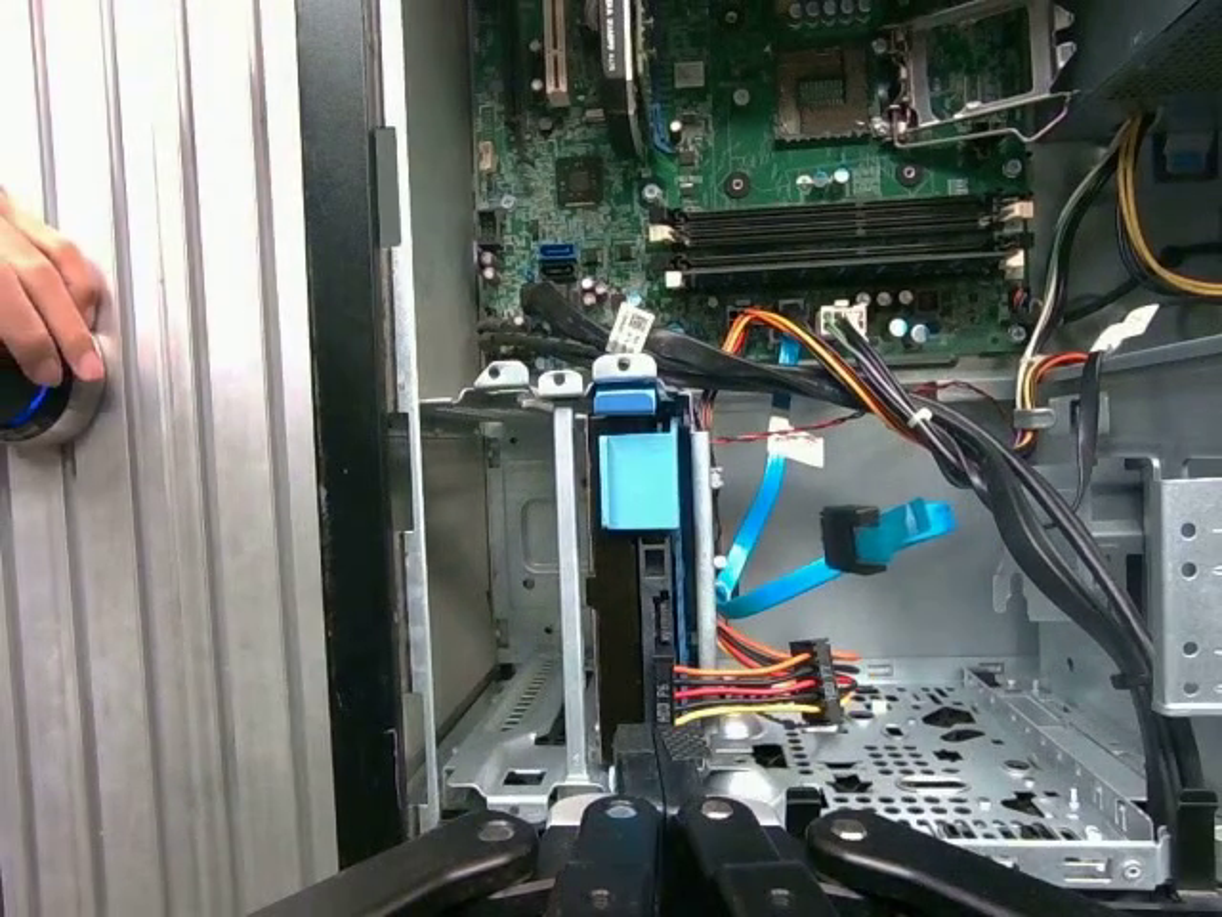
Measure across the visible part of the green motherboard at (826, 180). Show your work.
Actual size ≈ 24.4 cm
Endpoints: (476, 180), (1026, 180)
Size in the image = 1026 − 476 = 550 px
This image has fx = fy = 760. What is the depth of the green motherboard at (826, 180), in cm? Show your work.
Depth = focal length × actual size / size in the image = 760 × 24.4 / 550 = 33.7 cm
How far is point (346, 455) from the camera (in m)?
0.20
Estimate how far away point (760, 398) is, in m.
0.30
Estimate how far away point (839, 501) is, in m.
0.36
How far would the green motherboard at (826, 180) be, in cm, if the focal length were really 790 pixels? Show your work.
Depth = focal length × actual size / size in the image = 790 × 24.4 / 550 = 35.0 cm
